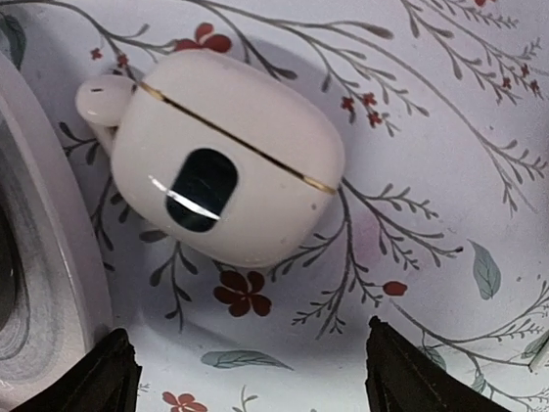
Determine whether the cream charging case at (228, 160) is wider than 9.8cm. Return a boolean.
false
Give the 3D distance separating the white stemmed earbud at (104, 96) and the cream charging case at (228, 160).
around 3.9cm
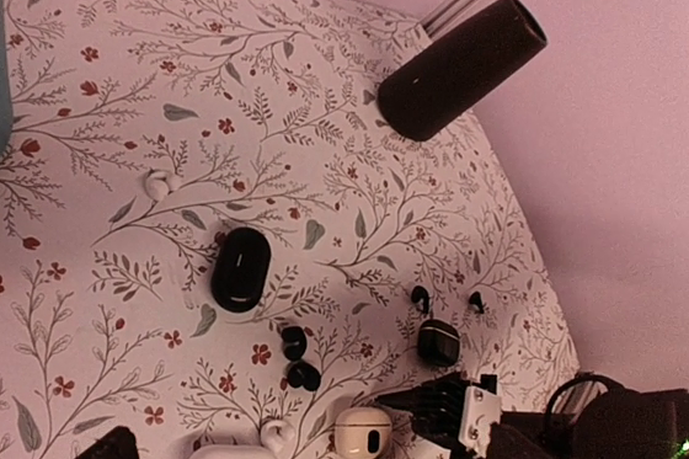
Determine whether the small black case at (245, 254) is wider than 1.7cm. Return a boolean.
true
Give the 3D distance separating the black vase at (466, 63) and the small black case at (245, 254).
around 31.7cm
